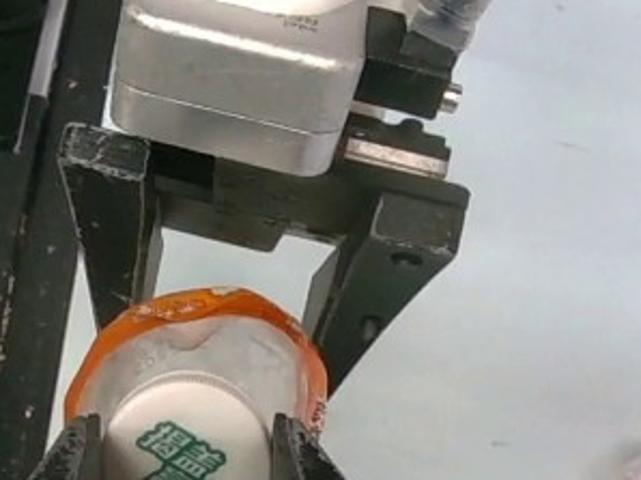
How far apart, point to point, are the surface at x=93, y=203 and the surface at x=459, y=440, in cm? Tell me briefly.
Measured point to point, the surface at x=93, y=203 and the surface at x=459, y=440 are 29.8 centimeters apart.

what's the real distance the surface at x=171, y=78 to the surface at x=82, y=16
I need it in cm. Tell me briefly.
The distance from the surface at x=171, y=78 to the surface at x=82, y=16 is 40.6 centimeters.

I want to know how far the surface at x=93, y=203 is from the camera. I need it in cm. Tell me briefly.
The surface at x=93, y=203 is at a depth of 21.3 centimeters.

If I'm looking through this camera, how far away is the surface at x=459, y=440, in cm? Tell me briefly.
The range from the camera to the surface at x=459, y=440 is 45.4 centimeters.

